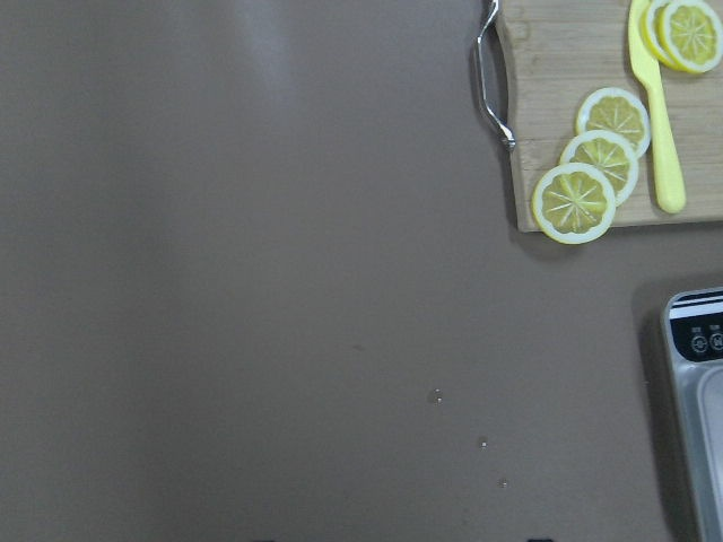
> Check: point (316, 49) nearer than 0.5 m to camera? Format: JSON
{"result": true}
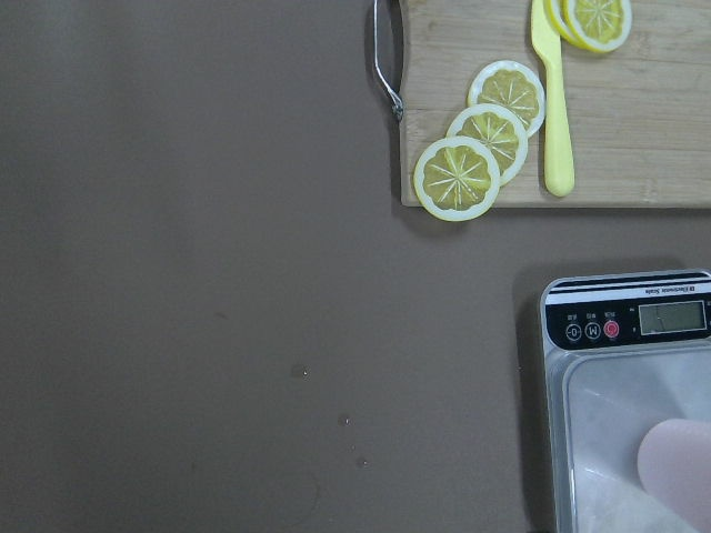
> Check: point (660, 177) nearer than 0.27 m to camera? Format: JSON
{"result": false}
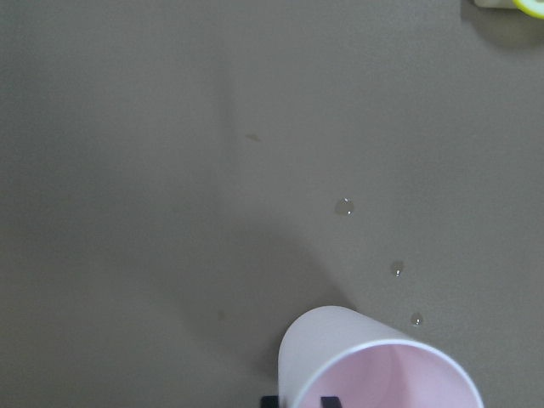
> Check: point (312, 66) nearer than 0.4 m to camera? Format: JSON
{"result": true}
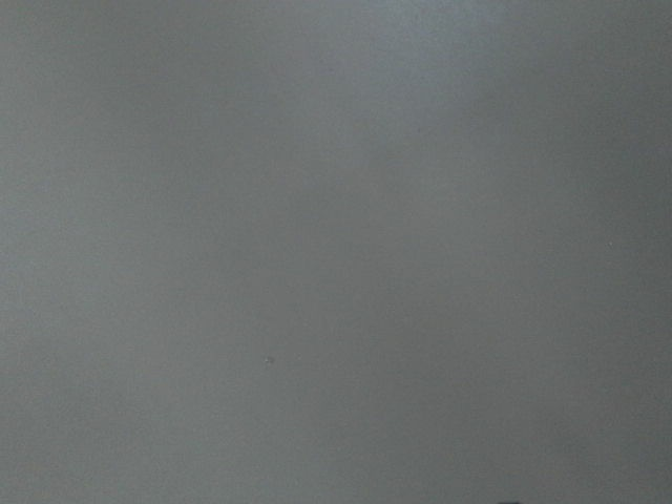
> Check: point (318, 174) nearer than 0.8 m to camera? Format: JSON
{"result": true}
